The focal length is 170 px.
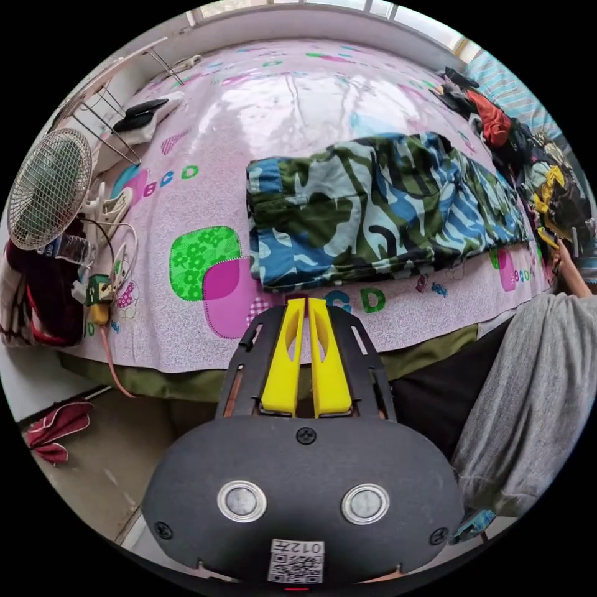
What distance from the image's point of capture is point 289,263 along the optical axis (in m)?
0.24

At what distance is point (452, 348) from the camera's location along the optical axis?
281 mm

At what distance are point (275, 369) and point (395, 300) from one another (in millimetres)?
262

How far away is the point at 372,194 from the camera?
24.4cm

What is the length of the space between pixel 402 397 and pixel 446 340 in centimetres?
14.8

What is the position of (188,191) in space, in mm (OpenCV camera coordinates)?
(-223, -221, 264)

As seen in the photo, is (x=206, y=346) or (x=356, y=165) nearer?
(x=356, y=165)

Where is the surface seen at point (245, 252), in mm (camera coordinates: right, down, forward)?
(-90, -81, 268)

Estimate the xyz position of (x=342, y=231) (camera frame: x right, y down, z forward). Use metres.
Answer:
(0.060, -0.104, 0.237)

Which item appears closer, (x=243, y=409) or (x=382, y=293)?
(x=243, y=409)

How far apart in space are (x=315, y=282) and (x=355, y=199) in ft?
0.45

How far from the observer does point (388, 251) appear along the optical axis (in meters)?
0.25

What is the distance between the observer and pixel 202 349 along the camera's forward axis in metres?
0.26

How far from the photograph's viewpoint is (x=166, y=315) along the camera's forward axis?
0.26 m

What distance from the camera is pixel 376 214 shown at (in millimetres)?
253

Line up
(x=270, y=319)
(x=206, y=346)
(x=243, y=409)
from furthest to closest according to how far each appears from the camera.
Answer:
(x=206, y=346), (x=270, y=319), (x=243, y=409)

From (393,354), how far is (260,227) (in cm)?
29.8

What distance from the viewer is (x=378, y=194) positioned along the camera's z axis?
247mm

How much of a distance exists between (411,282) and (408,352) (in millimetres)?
127

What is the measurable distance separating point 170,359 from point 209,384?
0.09 meters

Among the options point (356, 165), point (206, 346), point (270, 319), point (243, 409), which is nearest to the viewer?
point (243, 409)

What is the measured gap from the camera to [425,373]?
263 millimetres

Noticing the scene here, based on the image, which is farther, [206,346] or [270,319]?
[206,346]
